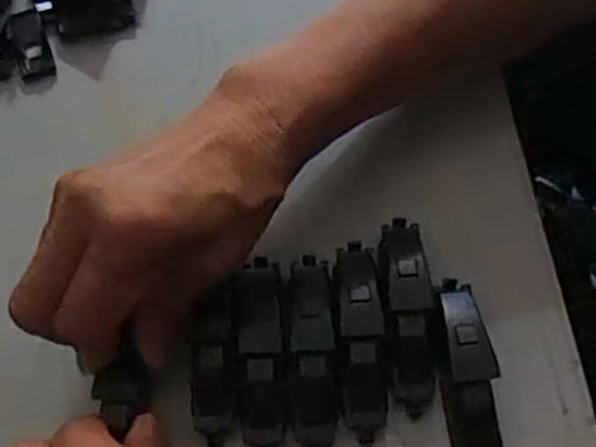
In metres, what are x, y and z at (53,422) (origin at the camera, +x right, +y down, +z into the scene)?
(-0.099, 0.080, 0.305)

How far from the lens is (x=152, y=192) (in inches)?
10.28

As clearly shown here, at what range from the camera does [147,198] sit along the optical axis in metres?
0.258

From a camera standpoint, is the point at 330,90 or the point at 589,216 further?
the point at 589,216

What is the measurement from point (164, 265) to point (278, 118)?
0.074 metres

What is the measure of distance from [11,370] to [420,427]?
172 millimetres

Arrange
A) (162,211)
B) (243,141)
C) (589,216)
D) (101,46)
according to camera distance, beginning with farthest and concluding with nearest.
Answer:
(589,216), (101,46), (243,141), (162,211)

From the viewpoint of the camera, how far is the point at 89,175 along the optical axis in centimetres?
26.6

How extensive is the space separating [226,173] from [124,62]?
0.465 ft

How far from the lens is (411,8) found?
0.314 metres

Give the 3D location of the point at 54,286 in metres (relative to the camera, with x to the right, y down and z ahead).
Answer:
(-0.085, 0.022, 0.264)

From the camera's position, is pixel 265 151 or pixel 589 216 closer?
pixel 265 151

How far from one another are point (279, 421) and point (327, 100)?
129mm

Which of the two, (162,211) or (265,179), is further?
(265,179)

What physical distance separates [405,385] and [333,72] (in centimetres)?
12.9

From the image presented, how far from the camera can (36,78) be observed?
384mm

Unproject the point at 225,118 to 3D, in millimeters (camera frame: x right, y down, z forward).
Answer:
(-28, -41, 295)

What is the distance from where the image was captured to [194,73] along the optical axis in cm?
39.1

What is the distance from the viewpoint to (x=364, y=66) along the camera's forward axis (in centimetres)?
30.9

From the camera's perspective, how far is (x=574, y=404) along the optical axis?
1.019 ft

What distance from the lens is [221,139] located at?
28.9 centimetres

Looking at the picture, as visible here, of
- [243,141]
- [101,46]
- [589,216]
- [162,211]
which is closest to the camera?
[162,211]

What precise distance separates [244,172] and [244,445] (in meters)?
0.108
